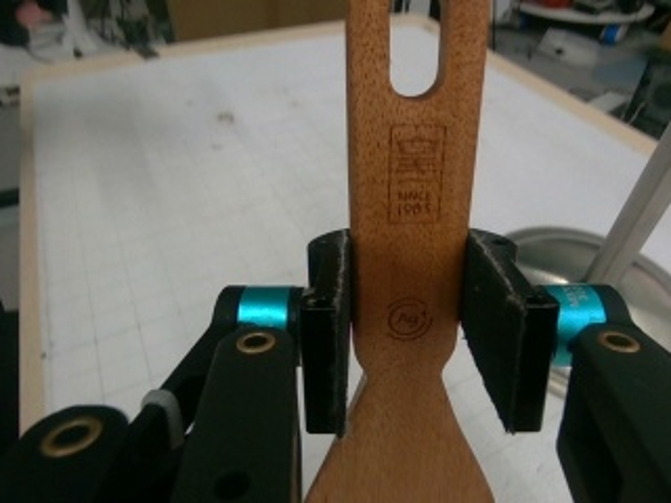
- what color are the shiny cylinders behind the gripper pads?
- They're a bright teal blue.
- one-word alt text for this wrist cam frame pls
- Grasping
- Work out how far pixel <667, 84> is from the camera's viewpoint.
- 138 cm
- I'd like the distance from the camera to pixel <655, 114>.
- 144 cm
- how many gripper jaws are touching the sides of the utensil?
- Two jaws are touching it, one on each side.
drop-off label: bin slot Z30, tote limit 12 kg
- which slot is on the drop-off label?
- The label says slot Z30.
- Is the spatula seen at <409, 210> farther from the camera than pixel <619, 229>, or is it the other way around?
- pixel <619, 229>
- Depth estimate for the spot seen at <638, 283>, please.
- 29 cm
